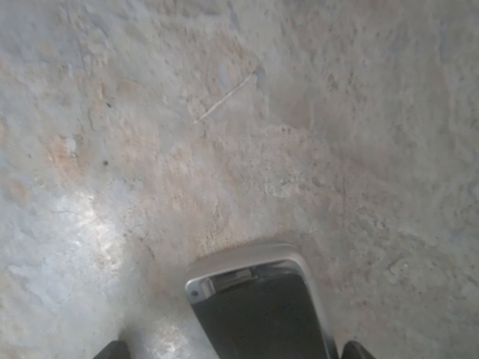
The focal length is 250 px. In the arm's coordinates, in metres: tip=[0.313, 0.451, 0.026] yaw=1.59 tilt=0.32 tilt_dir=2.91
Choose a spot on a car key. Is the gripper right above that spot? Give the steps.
Car key: at (263, 332)
Where the gripper would land: (234, 349)
Offset right in the picture ≈ 0.010 m
Offset up in the picture ≈ 0.010 m
Picture right, in the arm's axes = (cos(yaw), sin(yaw)) = (cos(1.59), sin(1.59)) = (-0.019, 1.000)
Picture up, in the arm's axes = (-sin(yaw), cos(yaw)) = (-1.000, -0.019)
Move = offset right · picture right + offset up · picture up = 0.010 · (-0.019, 1.000) + 0.010 · (-1.000, -0.019) = (-0.010, 0.010) m
New position = tip + move = (0.313, 0.451) + (-0.010, 0.010) = (0.303, 0.461) m
Distance to move = √((-0.010)² + 0.010²) = 0.014 m
Lined up (within 0.02 m)? 0.014 < 0.02, so yes
